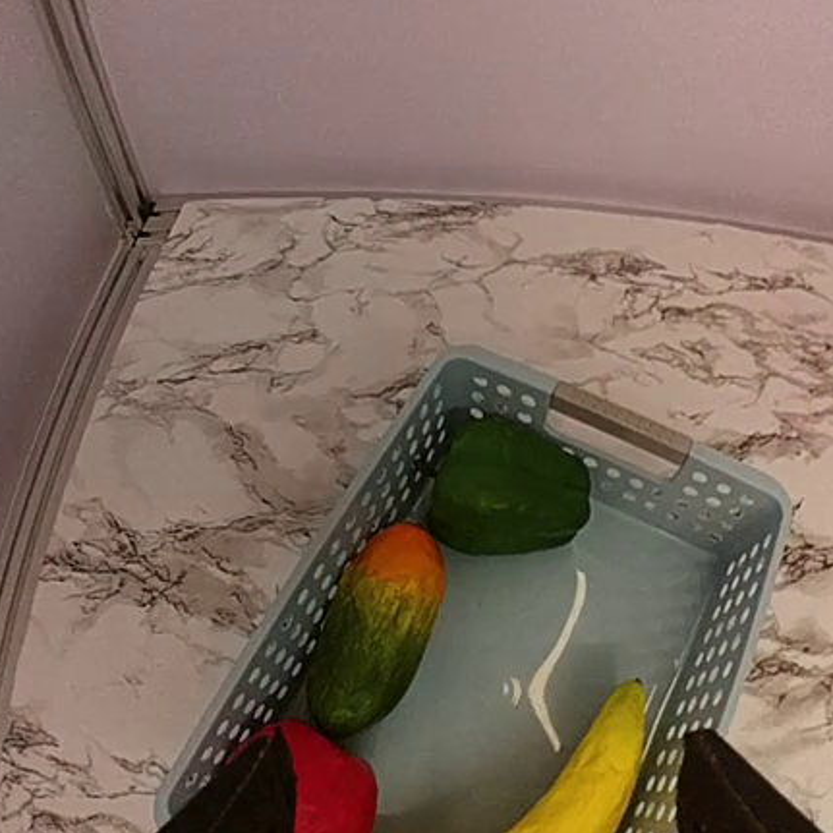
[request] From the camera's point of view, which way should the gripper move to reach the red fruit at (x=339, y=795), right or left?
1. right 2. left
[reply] 2
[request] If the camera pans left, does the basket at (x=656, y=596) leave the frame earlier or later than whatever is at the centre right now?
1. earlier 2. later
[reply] 1
